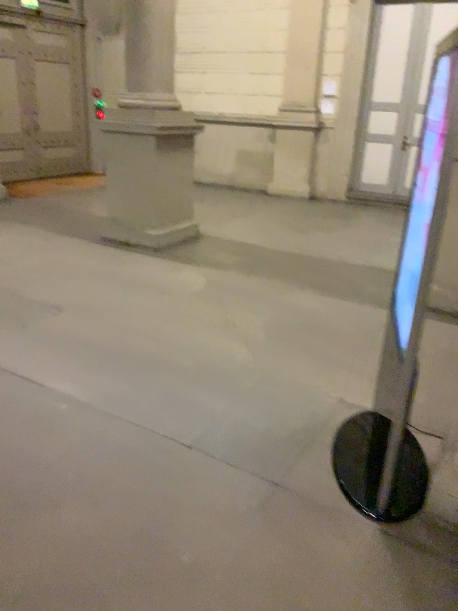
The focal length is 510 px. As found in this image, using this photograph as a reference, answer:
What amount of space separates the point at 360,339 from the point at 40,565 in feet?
8.61

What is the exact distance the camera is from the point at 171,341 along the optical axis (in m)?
3.59

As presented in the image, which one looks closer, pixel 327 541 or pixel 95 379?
pixel 327 541

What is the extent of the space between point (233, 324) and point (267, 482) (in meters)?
1.76

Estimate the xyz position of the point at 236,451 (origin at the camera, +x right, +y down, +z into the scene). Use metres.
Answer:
(0.04, 0.74, 2.47)

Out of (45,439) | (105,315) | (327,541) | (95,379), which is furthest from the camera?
(105,315)

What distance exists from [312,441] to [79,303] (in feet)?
7.83

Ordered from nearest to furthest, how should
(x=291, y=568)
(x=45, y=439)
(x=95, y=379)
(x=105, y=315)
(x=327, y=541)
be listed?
(x=291, y=568), (x=327, y=541), (x=45, y=439), (x=95, y=379), (x=105, y=315)

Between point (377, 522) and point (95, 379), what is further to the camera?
point (95, 379)

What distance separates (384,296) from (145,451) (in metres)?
2.96

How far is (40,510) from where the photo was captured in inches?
80.6

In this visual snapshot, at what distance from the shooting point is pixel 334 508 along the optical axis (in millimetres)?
2143

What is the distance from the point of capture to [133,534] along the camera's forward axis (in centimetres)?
196

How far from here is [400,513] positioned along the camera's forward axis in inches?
83.3

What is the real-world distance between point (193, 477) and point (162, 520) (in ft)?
0.93

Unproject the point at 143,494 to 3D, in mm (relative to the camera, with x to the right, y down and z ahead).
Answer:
(-361, 829, 2162)

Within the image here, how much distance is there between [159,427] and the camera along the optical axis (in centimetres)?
262

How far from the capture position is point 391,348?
3553mm

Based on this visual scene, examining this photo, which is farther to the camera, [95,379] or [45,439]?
[95,379]

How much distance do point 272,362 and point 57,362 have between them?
1.38 metres

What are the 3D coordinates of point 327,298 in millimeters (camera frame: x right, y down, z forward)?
(881, -4, 4539)

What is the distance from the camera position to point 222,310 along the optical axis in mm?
4172

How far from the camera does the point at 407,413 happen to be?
2.17 meters
